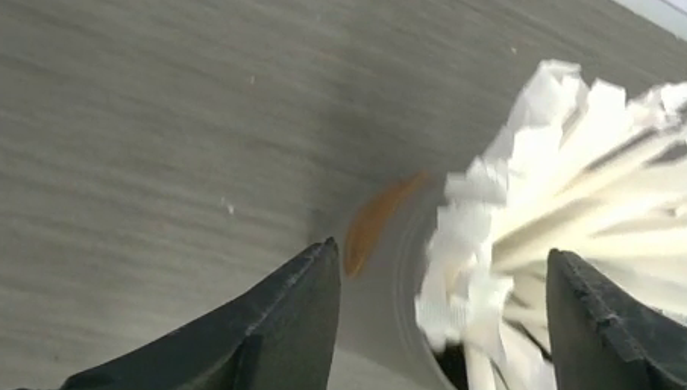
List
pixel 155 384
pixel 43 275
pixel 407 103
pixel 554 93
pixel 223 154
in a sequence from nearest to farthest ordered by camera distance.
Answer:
pixel 155 384 → pixel 554 93 → pixel 43 275 → pixel 223 154 → pixel 407 103

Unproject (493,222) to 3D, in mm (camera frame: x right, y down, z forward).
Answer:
(40, 7, 171)

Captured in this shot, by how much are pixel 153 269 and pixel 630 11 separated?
372mm

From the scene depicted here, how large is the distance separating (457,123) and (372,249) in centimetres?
15.8

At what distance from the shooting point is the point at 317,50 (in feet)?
1.273

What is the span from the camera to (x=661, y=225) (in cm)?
23.1

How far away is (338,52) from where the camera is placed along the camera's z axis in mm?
392

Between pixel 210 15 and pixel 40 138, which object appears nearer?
pixel 40 138

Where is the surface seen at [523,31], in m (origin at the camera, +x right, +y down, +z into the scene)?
(0.123, -0.112, 0.432)

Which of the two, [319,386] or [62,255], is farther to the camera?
[62,255]

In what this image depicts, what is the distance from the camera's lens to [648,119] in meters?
0.195

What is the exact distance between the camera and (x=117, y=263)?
0.352 meters

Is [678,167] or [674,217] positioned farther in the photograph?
[674,217]

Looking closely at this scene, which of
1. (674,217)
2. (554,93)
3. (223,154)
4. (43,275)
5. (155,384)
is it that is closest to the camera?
(155,384)

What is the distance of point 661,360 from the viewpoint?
0.257ft

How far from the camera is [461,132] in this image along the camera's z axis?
0.414m

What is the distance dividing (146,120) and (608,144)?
0.808 ft

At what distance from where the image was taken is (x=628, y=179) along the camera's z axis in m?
0.219

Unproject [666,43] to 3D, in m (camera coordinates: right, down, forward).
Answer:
(0.249, -0.117, 0.471)

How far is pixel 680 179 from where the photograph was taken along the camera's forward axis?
20.3 cm

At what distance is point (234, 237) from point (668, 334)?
30.0 cm

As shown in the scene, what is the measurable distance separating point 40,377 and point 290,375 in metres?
0.271

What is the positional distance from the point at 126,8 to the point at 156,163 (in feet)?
0.267
